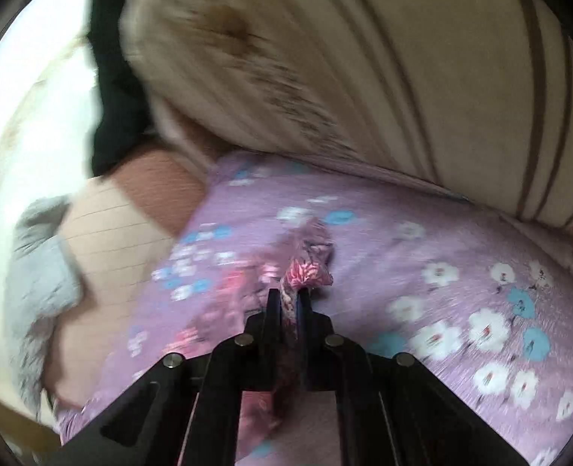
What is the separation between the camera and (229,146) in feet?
1.299

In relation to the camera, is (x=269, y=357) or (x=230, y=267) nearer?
(x=269, y=357)

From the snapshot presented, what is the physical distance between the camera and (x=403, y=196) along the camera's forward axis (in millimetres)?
178

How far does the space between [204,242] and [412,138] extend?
27.9 cm

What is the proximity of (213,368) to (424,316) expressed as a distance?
12.4 centimetres

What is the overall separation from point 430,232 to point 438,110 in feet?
0.295

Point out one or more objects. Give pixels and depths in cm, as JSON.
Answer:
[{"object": "sheet", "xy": [457, 308], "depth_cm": 10.9}, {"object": "striped cushion", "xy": [363, 82], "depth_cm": 10.6}]

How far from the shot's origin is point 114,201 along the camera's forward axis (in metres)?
0.331

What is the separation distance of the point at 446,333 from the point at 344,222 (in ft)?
0.413

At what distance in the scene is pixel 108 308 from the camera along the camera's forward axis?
0.337m

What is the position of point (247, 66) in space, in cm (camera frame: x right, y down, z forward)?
(-2.9, -12.6, 14.1)

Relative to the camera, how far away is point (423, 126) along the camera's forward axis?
0.109m

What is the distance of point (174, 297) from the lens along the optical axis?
28.3cm

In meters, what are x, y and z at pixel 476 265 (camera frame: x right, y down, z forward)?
(0.125, 0.021, 0.113)

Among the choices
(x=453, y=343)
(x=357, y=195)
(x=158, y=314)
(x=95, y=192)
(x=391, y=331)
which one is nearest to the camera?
(x=453, y=343)

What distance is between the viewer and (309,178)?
258 millimetres

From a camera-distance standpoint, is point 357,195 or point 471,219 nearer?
point 471,219

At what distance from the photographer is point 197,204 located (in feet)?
1.301
